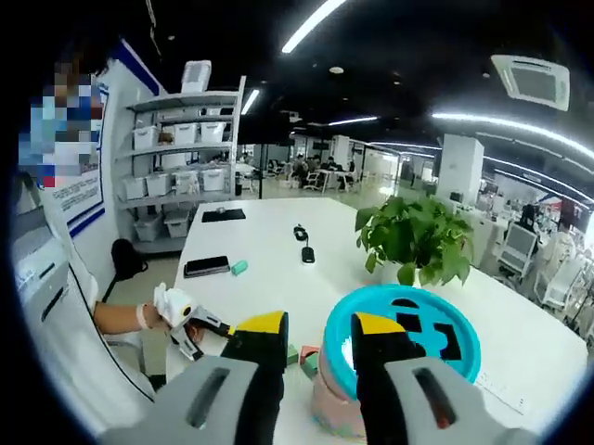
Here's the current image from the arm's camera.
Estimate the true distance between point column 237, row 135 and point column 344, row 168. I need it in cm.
479.6cm
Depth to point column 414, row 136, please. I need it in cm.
503.7cm
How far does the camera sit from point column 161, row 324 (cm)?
25.9cm
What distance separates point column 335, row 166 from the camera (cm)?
608.4cm
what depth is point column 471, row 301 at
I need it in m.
0.476m
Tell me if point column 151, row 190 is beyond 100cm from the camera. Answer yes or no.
Yes
